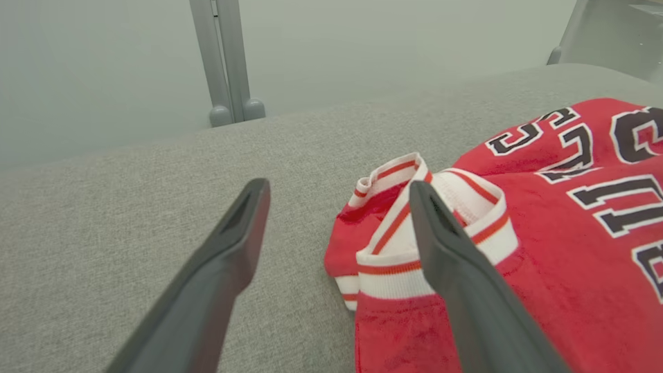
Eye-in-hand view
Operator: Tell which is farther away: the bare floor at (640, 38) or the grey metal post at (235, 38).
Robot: the bare floor
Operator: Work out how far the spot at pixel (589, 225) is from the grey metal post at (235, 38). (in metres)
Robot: roughly 0.577 metres
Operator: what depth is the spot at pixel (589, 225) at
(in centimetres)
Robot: roughly 14.7 centimetres
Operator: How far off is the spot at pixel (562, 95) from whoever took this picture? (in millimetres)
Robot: roughly 419 millimetres
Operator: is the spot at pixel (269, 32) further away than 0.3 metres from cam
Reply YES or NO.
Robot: YES
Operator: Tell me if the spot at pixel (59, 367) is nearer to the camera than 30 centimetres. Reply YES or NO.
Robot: YES
